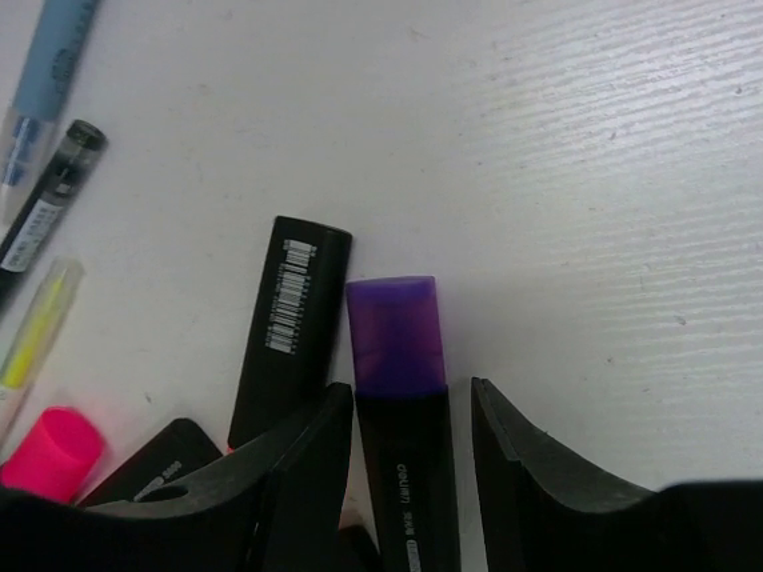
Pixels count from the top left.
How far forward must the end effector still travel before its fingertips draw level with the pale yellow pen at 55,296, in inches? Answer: 1.6in
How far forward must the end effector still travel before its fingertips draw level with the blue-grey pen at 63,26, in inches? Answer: 3.6in
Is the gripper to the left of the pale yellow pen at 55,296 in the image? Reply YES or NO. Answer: NO
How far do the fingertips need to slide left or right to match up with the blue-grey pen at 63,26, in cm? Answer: Left by 10.6cm
